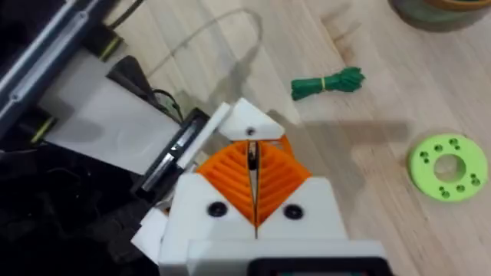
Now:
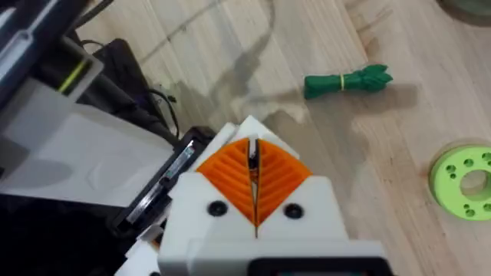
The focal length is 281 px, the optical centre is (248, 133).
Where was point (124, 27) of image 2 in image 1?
[134, 46]
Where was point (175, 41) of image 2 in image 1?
[178, 56]
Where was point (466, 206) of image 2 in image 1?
[441, 189]
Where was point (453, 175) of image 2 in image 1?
[426, 161]
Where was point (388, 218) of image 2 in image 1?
[374, 205]
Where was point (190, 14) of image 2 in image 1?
[191, 33]
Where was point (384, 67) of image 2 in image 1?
[358, 69]
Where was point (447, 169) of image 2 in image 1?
[421, 155]
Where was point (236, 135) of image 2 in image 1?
[230, 111]
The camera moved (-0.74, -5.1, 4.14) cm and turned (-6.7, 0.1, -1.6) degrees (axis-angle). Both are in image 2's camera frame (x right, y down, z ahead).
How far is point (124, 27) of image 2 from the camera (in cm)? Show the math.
In image 1: (134, 46)
Lens distortion: small
With the camera's turn undone = (134, 46) rotated by (6.7, -0.1, 1.6) degrees = (131, 5)
Disparity in y = 5 − 27 = -22 px
Pixels from centre = 5 − 133 = -128 px
Depth = (focal length × move down − pixels from centre × move ahead) / disparity = (281 × (-5.1) − (-128) × 4.14) / (-22) = (-1433.1 − (-529.92)) / (-22) = -903.18 / (-22) = 41.1 cm
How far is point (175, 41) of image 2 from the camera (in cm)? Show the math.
In image 1: (178, 56)
Lens distortion: small
With the camera's turn undone = (178, 56) rotated by (6.7, -0.1, 1.6) degrees = (177, 17)
Disparity in y = 17 − 41 = -24 px
Pixels from centre = 17 − 133 = -116 px
Depth = (focal length × move down − pixels from centre × move ahead) / disparity = (281 × (-5.1) − (-116) × 4.14) / (-24) = (-1433.1 − (-480.24)) / (-24) = -952.86 / (-24) = 39.7 cm
